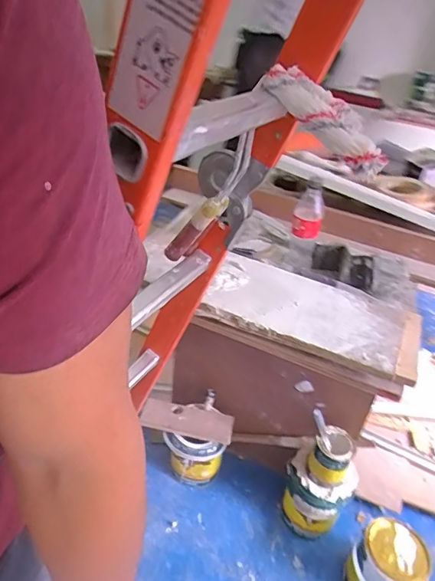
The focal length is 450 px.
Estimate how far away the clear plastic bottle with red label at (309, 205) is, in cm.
99.6
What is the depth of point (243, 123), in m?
0.548
